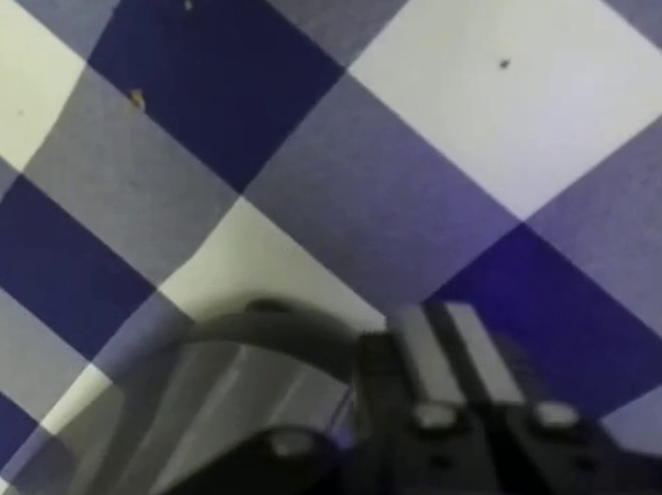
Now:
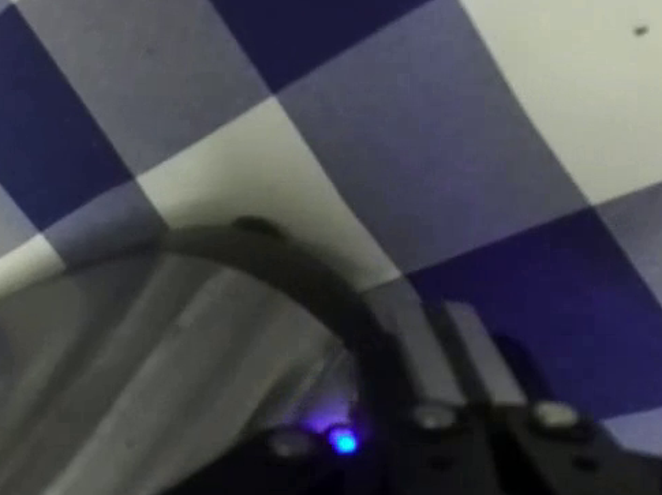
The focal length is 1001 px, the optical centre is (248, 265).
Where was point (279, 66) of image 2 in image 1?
[236, 170]
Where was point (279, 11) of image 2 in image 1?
[222, 125]
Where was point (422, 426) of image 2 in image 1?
on the gripper
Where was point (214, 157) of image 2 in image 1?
[209, 260]
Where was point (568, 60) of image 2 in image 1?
[456, 105]
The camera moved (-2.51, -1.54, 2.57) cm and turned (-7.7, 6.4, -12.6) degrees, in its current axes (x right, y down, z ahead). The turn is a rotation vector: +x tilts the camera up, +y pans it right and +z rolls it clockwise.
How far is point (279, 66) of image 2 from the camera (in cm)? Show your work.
In image 1: (236, 170)
Lens distortion: small
Corrected for the turn = (236, 170) rotated by (7.7, -6.4, 12.6) degrees = (160, 19)
Parallax in x = 160 − 279 = -119 px
Pixels from centre = 160 − 248 = -88 px
Depth = (focal length × move right − pixels from centre × move ahead) ÷ parallax = (1001 × (-2.51) − (-88) × 2.57) ÷ (-119) = (-2512.51 − (-226.16)) ÷ (-119) = -2286.35 ÷ (-119) = 19.2 cm
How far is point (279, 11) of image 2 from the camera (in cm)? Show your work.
In image 1: (222, 125)
Lens distortion: small
Corrected for the turn = (222, 125) rotated by (7.7, -6.4, 12.6) degrees = (155, -31)
Parallax in x = 155 − 279 = -124 px
Pixels from centre = 155 − 248 = -93 px
Depth = (focal length × move right − pixels from centre × move ahead) ÷ parallax = (1001 × (-2.51) − (-93) × 2.57) ÷ (-124) = (-2512.51 − (-239.01)) ÷ (-124) = -2273.5 ÷ (-124) = 18.3 cm
